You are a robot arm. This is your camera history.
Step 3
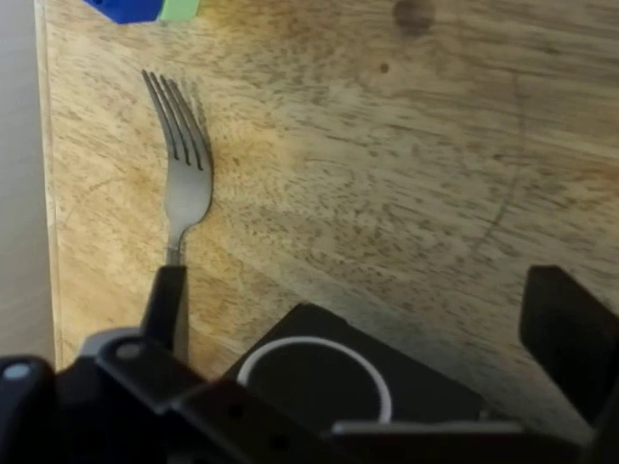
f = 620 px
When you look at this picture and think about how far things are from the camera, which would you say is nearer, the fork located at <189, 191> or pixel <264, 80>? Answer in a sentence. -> Pixel <264, 80> is closer to the camera.
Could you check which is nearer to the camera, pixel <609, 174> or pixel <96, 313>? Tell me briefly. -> Pixel <609, 174>, it seems.
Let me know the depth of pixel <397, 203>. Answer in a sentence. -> I'd estimate 0.225 m.
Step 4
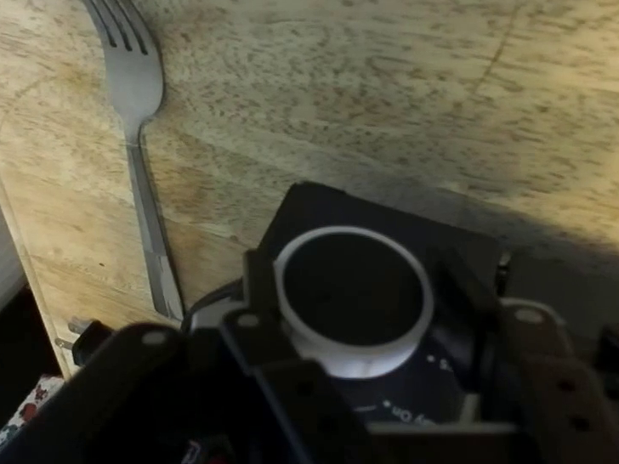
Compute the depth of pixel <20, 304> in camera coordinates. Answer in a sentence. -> I'd estimate 1.935 m.
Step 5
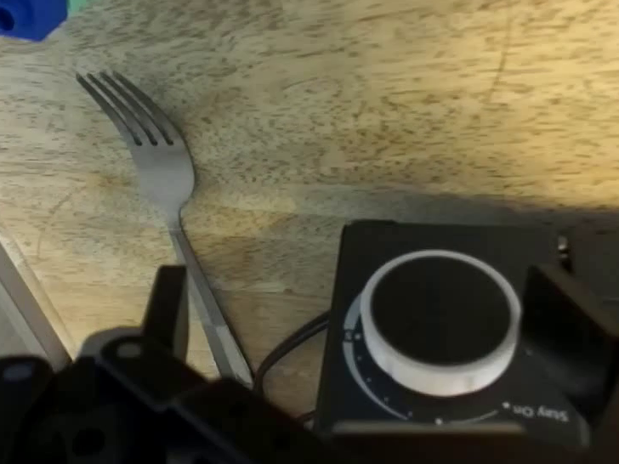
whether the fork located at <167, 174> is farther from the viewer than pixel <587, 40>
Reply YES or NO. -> YES
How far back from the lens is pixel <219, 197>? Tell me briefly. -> Depth: 0.265 m.
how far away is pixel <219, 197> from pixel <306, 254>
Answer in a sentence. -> They're about 0.047 m apart.
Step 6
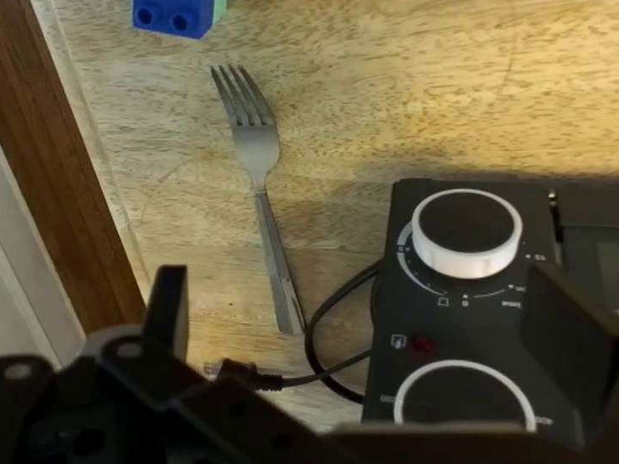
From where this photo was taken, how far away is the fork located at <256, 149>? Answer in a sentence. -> It's about 0.348 m away.
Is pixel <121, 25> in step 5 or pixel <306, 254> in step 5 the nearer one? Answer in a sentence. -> That's pixel <121, 25> in step 5.
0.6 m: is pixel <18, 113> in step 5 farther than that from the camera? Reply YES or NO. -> NO
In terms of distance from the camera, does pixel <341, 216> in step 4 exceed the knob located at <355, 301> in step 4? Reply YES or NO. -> YES
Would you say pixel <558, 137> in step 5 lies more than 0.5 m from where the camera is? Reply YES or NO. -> NO
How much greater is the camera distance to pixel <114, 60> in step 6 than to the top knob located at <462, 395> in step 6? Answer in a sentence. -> That's about 0.123 m.
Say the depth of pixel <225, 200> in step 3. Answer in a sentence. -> I'd say 0.270 m.
